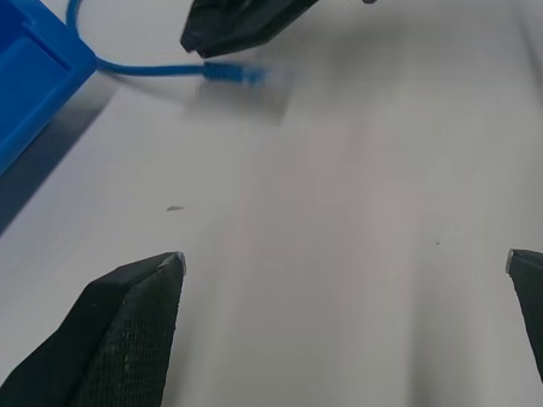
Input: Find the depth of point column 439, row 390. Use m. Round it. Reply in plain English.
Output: The z-distance from the camera to point column 439, row 390 is 0.14 meters.
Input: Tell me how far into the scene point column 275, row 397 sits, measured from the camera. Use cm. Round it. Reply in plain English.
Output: From the viewpoint of this photo, point column 275, row 397 is 14 centimeters away.
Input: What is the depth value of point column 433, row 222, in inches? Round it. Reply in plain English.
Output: From the viewpoint of this photo, point column 433, row 222 is 7 inches away.
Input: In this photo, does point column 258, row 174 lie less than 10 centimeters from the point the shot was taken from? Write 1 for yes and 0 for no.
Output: 0
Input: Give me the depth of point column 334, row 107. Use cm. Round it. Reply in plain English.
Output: From where the picture was taken, point column 334, row 107 is about 22 centimeters away.
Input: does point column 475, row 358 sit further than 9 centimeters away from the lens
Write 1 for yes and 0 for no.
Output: 1
